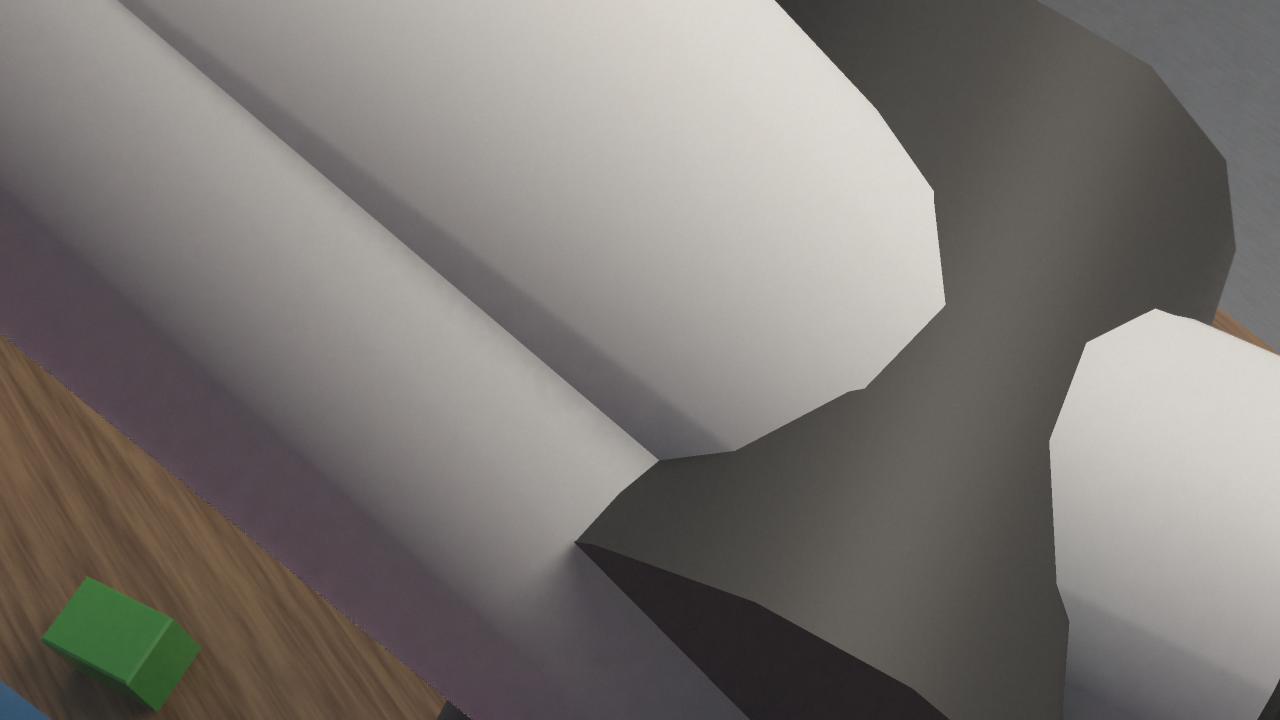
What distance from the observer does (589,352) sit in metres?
0.185

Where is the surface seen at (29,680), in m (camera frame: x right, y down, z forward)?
(-0.195, 0.102, 0.502)

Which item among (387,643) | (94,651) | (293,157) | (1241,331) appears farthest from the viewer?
(1241,331)

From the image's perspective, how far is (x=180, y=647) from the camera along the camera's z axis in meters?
0.488

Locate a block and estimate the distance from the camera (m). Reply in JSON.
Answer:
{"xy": [121, 643], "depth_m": 0.477}

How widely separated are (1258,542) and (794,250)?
0.235 feet

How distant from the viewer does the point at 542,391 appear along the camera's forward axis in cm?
18.7

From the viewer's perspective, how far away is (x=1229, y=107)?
5.468 feet

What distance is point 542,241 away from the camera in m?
0.174

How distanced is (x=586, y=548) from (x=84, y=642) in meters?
0.330

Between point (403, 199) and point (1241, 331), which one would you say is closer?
point (403, 199)

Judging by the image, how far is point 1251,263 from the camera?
155.8 cm

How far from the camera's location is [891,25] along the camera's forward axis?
236mm

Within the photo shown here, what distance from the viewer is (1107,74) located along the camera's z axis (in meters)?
0.233

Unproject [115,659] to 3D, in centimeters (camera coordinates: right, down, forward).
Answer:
(-15.8, 9.0, 47.4)

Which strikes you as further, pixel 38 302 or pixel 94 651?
pixel 94 651

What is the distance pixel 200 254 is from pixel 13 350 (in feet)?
1.490

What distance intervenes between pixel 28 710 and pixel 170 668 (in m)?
0.048
